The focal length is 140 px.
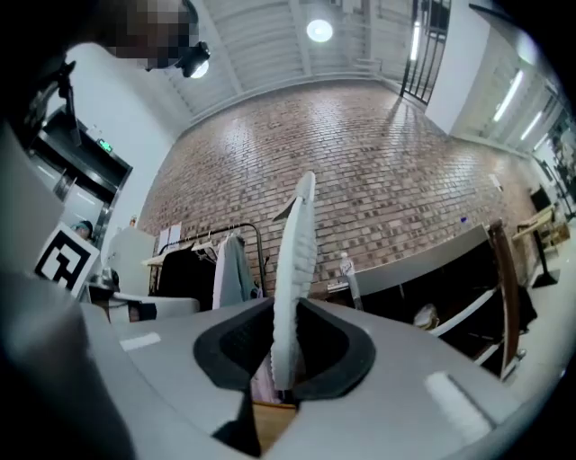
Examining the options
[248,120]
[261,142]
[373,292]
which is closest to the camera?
[373,292]

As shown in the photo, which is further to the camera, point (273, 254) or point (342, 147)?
point (342, 147)

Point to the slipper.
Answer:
(293, 269)

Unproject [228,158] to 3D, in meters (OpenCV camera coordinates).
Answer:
(-0.805, -0.946, 1.587)

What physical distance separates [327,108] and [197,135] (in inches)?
106.69

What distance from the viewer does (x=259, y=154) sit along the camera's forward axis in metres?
1.473

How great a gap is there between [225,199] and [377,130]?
1974mm

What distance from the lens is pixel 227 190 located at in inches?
52.79

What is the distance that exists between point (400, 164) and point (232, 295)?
1.701 metres

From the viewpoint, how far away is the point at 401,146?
112.6 centimetres

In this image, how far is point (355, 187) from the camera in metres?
1.057

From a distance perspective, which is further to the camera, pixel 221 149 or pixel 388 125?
pixel 221 149

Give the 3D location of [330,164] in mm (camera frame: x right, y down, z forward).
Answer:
(397, -625, 1198)

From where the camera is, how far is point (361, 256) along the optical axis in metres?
0.854

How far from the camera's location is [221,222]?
1.199 meters

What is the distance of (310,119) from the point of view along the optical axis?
1.593 metres

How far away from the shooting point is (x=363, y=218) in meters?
0.947

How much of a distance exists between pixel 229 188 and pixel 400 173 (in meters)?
1.726
